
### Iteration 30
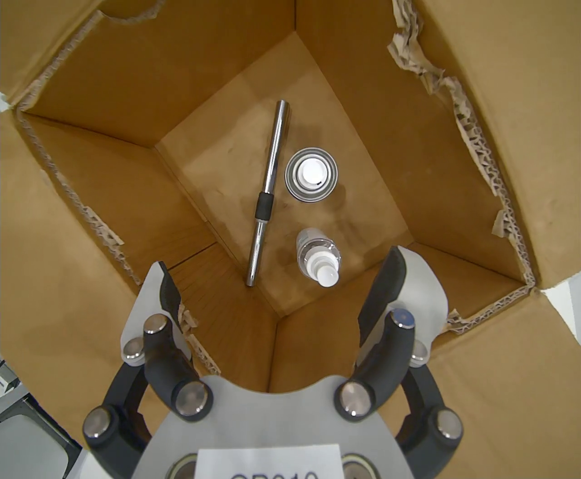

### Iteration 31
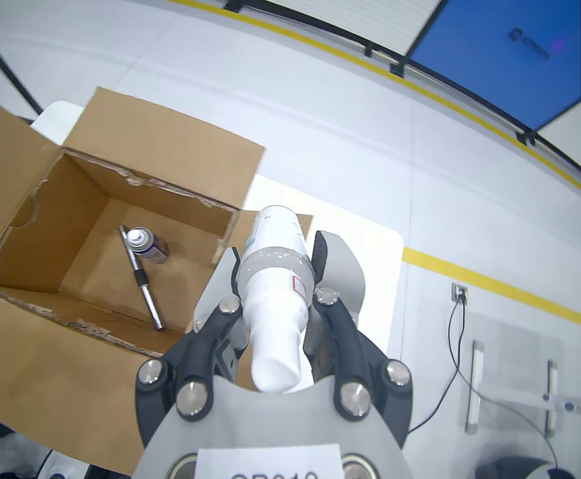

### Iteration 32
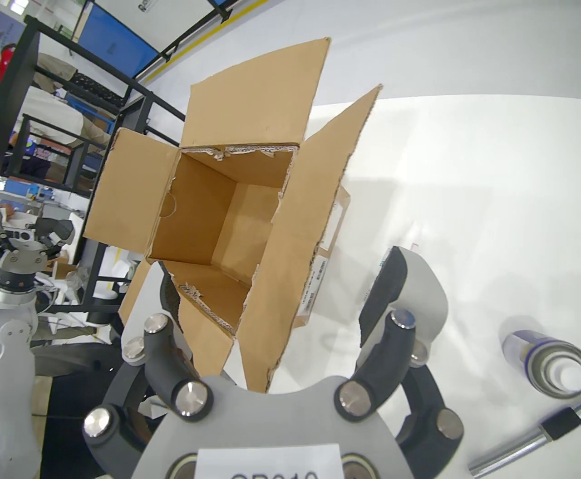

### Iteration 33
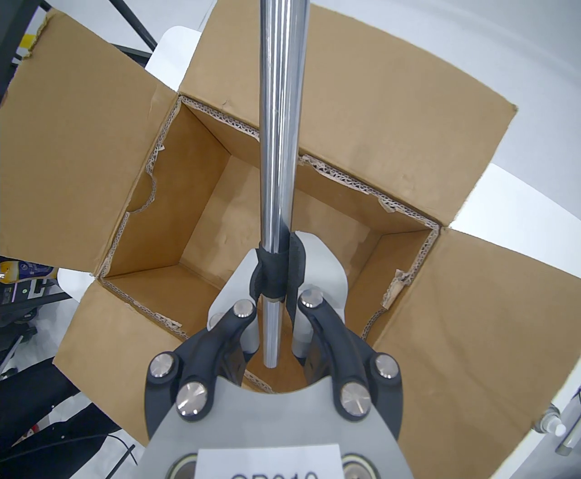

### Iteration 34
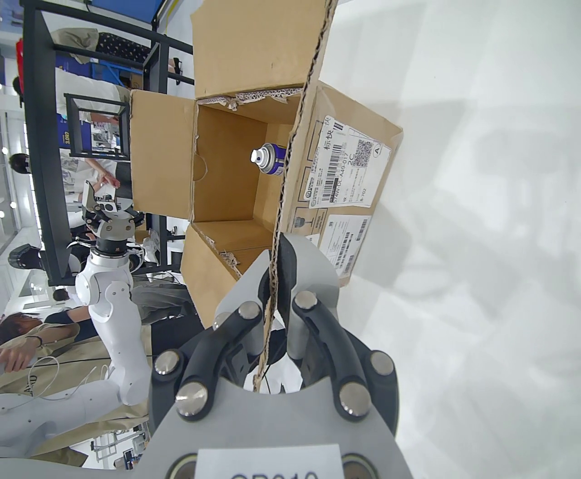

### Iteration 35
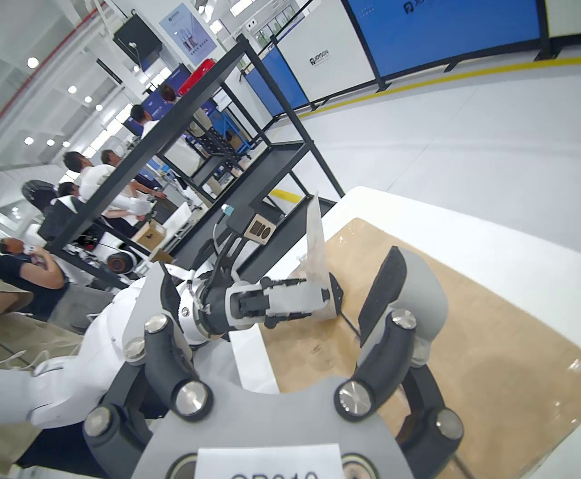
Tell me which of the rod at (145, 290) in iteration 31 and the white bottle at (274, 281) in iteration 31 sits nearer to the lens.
the white bottle

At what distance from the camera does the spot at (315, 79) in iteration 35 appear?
2.508 metres

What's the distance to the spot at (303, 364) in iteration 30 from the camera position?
0.213 metres

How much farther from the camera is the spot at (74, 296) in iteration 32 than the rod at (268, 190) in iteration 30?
0.388 metres

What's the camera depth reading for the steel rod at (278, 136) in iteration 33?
0.083 metres

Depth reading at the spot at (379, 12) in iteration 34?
0.270 metres

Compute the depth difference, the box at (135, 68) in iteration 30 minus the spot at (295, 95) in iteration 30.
-0.089 metres

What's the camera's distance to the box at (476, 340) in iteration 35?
0.175 metres

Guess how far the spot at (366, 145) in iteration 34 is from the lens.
0.228 metres

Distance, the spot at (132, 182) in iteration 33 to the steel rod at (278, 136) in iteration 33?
0.231 metres

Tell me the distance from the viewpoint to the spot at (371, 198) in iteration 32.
0.348 metres

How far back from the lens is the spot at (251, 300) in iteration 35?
0.192 metres

